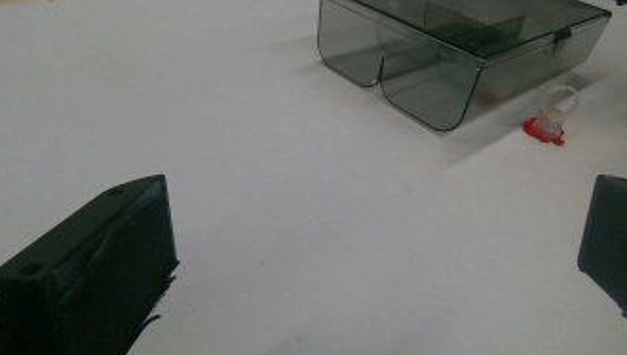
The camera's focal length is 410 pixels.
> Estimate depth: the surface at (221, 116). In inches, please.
around 9.2 in
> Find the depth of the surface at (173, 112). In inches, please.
around 9.1 in
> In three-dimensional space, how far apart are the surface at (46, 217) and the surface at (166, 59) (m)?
around 0.147 m
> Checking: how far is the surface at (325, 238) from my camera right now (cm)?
around 17.0 cm
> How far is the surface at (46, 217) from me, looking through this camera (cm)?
around 16.6 cm
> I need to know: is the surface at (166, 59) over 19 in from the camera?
no
